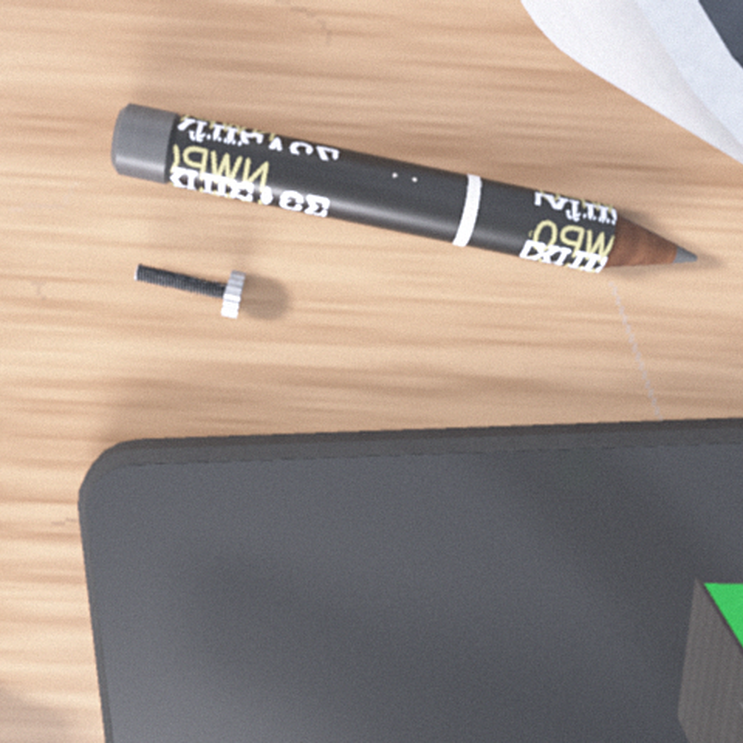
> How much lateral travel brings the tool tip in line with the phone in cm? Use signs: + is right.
3.0
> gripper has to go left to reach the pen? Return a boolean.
False
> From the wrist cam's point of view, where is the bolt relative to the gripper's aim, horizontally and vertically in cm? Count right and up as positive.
(-1.8, 3.7)
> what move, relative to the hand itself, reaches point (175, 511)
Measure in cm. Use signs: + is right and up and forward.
(-2.2, 0.1, 3.6)
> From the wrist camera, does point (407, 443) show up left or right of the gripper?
right
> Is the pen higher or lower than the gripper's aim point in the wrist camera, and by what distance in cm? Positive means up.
5.2
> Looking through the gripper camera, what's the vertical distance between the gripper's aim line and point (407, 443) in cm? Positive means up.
1.1
